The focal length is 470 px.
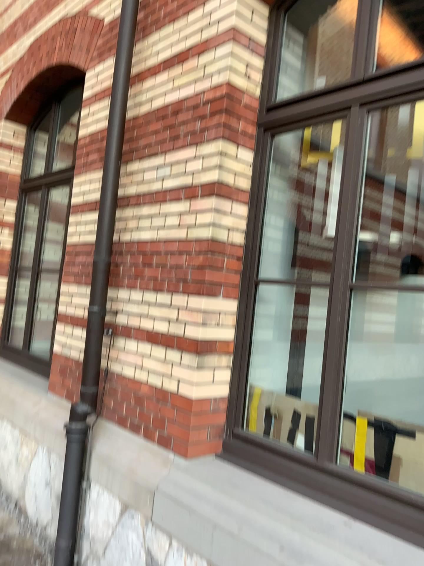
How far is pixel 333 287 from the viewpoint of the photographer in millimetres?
2041

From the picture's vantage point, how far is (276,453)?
213 cm

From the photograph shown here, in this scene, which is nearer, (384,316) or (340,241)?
(340,241)

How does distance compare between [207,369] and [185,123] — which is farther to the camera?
[185,123]

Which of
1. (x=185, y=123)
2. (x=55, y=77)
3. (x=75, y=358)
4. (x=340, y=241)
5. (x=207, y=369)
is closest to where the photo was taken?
(x=340, y=241)

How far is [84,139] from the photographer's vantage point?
3438mm

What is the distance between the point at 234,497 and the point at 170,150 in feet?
5.80

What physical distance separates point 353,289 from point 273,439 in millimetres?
821

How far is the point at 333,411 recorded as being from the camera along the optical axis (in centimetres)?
203

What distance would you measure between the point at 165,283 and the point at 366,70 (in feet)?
4.57

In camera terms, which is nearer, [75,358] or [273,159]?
[273,159]

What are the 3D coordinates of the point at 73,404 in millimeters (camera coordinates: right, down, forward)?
(-804, 742, 2734)

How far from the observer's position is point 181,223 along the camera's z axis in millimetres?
2480

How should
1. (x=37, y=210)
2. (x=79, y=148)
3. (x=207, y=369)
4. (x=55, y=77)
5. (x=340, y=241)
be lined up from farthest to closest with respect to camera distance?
1. (x=37, y=210)
2. (x=55, y=77)
3. (x=79, y=148)
4. (x=207, y=369)
5. (x=340, y=241)

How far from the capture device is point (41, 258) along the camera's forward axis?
14.4 feet

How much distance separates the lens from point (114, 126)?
274 cm

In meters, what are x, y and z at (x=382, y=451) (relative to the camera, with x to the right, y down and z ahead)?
(0.68, 0.70, 1.88)

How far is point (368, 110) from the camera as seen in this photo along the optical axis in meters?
2.04

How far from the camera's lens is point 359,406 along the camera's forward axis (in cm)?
238

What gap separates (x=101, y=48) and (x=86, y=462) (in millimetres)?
2744

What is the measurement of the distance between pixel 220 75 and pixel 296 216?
0.85 m

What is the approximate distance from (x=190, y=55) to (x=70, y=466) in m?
2.39

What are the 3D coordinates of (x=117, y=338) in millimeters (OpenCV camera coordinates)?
(-560, 365, 2795)
